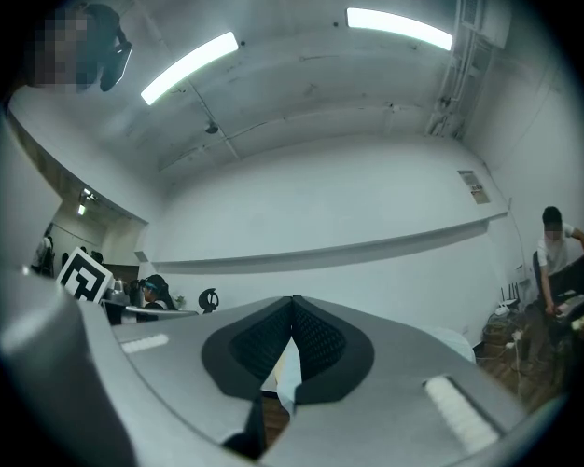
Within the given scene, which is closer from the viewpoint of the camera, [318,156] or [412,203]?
[412,203]

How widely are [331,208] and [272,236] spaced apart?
680 millimetres

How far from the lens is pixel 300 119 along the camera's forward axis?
156.7 centimetres

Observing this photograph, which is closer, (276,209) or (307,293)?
(307,293)

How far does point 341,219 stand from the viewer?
4.422 ft

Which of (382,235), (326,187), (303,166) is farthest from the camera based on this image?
(303,166)

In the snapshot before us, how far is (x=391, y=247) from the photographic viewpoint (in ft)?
4.175

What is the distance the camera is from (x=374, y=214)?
1.277 m

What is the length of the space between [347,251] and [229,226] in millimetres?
1383

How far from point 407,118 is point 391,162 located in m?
0.905

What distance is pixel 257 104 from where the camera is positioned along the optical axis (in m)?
1.396

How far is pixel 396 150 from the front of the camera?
4.851 ft

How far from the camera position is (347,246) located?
50.90 inches

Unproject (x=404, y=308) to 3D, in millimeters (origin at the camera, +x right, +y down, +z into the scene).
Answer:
(1038, 702, 1012)

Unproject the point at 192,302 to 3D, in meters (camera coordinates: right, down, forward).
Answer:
(-1.314, 0.918, 1.546)

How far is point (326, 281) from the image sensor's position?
1.315 m

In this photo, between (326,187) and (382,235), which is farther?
(326,187)

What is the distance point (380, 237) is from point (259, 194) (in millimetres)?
1439

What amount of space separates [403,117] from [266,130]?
2.017m

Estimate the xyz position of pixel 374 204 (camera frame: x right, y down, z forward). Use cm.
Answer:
(85.2, -29.7, 131.2)

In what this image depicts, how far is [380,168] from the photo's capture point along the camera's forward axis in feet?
4.734

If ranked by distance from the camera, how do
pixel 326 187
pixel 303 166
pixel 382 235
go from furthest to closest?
pixel 303 166 > pixel 326 187 > pixel 382 235

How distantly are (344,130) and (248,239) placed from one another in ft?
6.544
